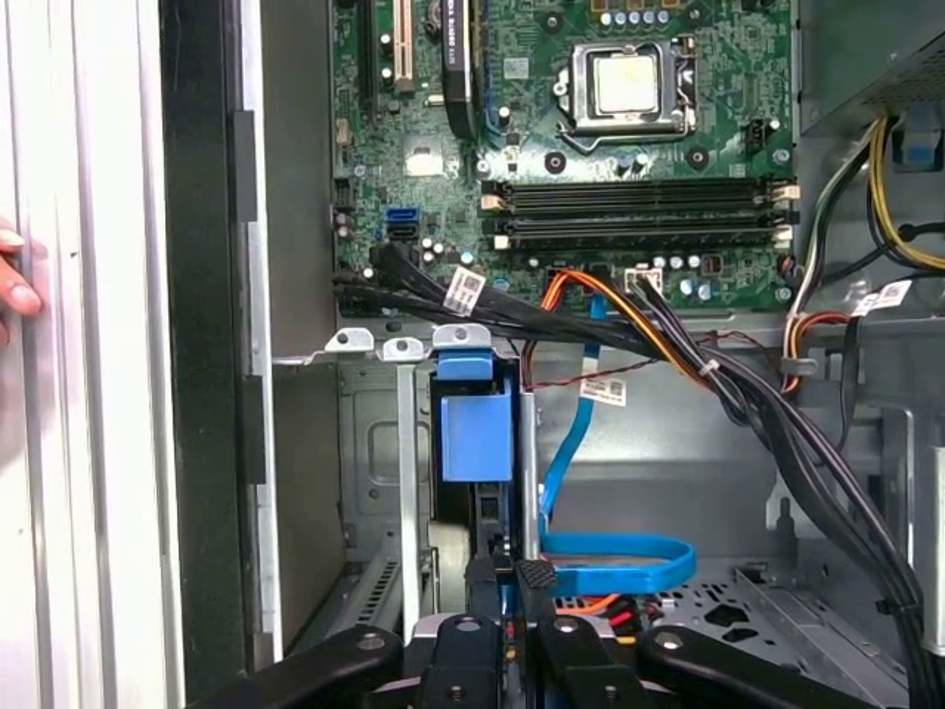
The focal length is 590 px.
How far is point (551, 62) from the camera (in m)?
0.313
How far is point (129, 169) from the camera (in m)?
0.347
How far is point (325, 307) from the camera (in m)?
0.299
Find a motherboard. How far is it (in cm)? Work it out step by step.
Pixel: (523, 141)
Edges: (334, 155), (793, 155)
Span in pixels = 793 - 334 = 459 px
Physical span ≈ 24.5 cm
Depth = focal length × physical span / span in pixels = 590 × 24.5 / 459 = 31.5 cm
